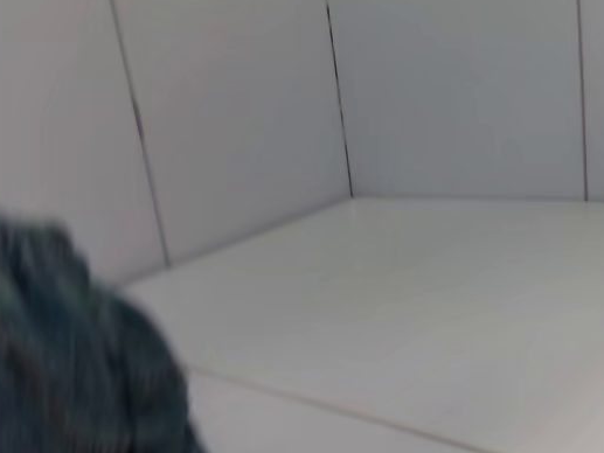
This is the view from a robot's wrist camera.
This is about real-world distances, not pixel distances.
The Euclidean distance from the point at <422, 165> to the point at <571, 48> measures twenty-seven centimetres.
Taking depth into account, the point at <352, 7> and the point at <112, 169> are forty-seven centimetres apart.
The camera is separated from the point at <352, 7> by one hundred six centimetres.
